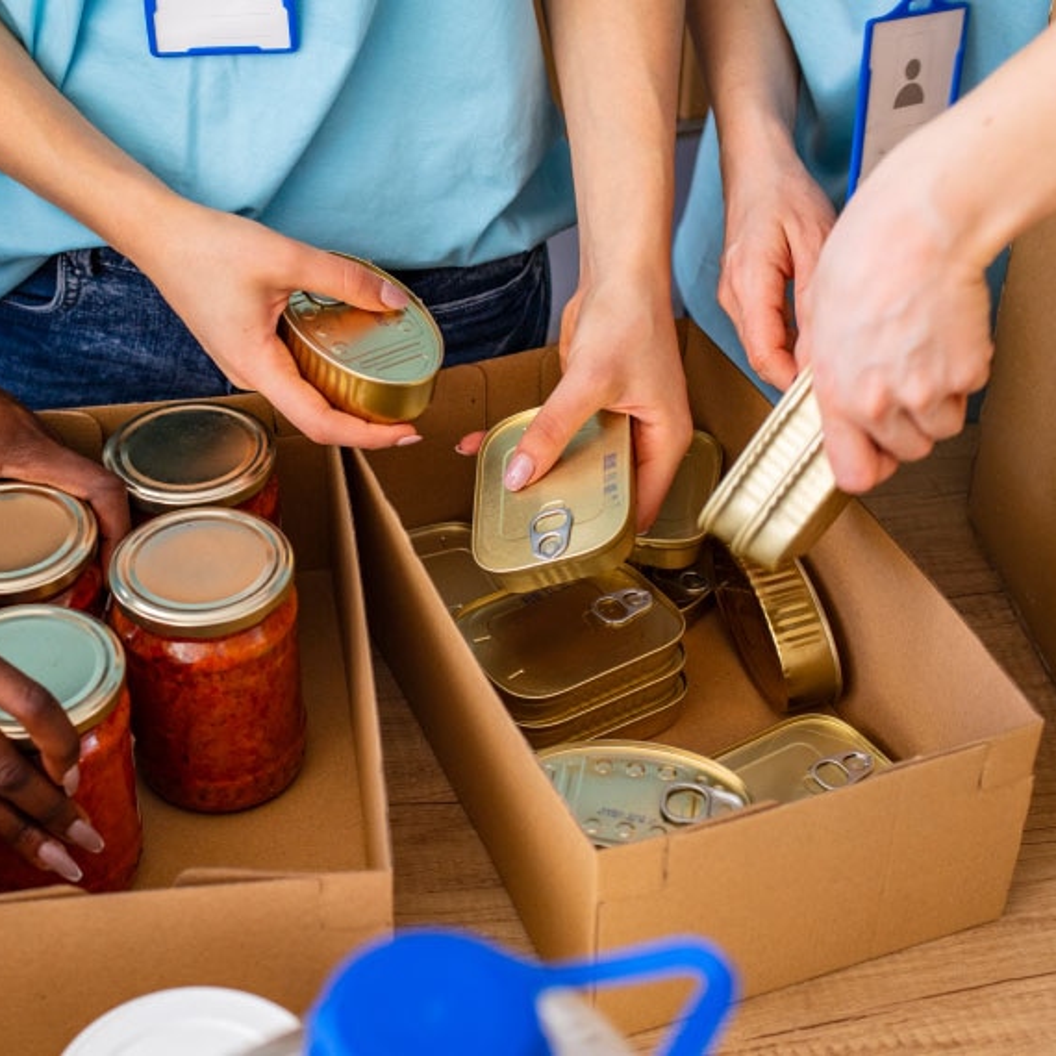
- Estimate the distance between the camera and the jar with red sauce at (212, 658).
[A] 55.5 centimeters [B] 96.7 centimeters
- B
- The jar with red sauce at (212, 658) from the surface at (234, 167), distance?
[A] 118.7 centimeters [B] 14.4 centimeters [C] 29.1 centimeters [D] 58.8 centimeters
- C
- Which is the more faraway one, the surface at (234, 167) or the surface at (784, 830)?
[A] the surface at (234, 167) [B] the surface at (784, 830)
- A
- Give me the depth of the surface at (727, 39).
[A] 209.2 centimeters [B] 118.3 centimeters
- B
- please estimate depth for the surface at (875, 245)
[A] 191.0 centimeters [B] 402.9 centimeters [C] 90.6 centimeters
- C
